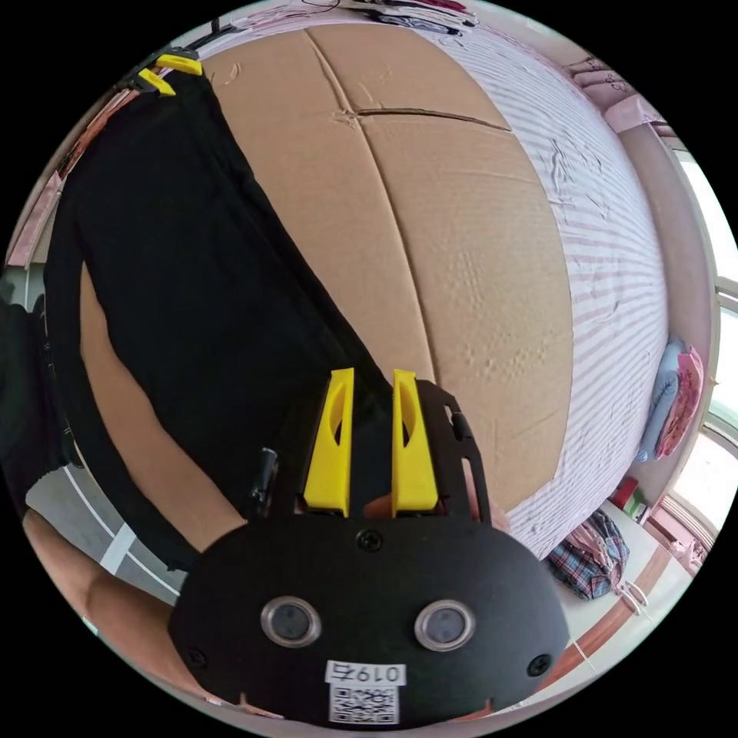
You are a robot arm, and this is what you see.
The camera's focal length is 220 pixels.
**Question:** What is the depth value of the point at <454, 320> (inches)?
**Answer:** 10.0

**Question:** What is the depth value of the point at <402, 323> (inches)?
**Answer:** 9.7

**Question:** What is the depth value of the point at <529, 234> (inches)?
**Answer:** 9.4

